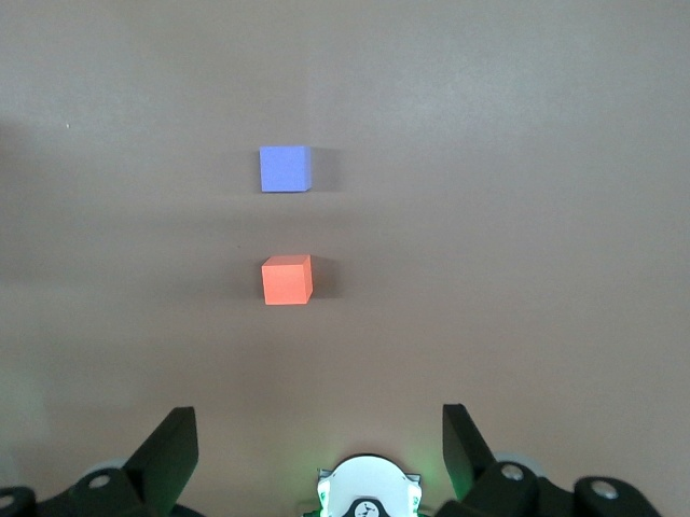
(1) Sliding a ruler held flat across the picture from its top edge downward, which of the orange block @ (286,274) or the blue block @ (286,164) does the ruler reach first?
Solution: The blue block.
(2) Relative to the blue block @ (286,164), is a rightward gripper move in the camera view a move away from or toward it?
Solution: Away from.
